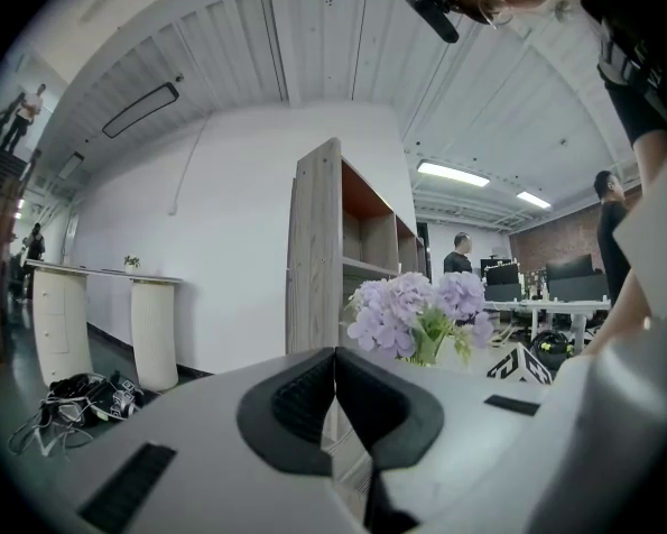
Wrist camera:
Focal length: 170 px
Question: Quick one: the spot at pixel <382, 122> or the spot at pixel <460, 150>, which is farther out from the camera?
Answer: spot at pixel <460, 150>

Question: distance camera the spot at pixel <324, 129>
Give it in metres. Round it. Number only.
Answer: 1.2

Question: How far off is the spot at pixel <333, 357> from whoever took this picture? Give it in metres. Round it. Number only.
Answer: 0.1

Question: How far off is the spot at pixel <390, 144> from whoever took this picture? Give it in metres. Round it. Number only.
Answer: 1.2

Question: In this picture, how far from the camera is the spot at pixel <345, 353>? Give it in metres. Round it. Number only.
Answer: 0.1

Question: Give the depth of the spot at pixel <436, 266> relative to the camera. Give it in metres. Round it. Number only.
Answer: 3.6

Question: Based on this photo, what's the distance between the spot at pixel <436, 266> and the spot at pixel <333, 357>? Give it in metres. Round it. Number only.
Answer: 4.3

